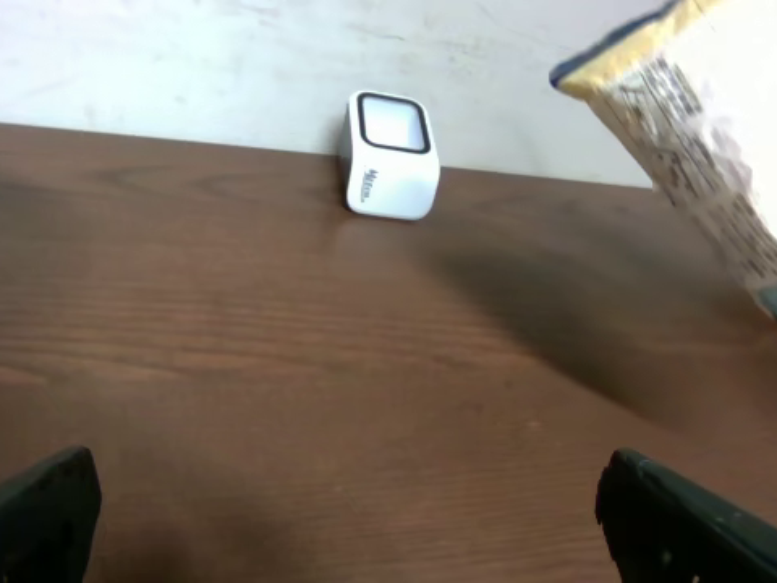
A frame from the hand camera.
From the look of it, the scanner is 491 millimeters from the camera.
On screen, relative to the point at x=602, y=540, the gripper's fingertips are higher.
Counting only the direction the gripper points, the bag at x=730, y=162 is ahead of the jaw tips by 155 millimeters.
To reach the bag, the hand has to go right.
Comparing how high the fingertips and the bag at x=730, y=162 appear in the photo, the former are lower.
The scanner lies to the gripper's right.
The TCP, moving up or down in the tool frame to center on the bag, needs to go 24 millimeters up.
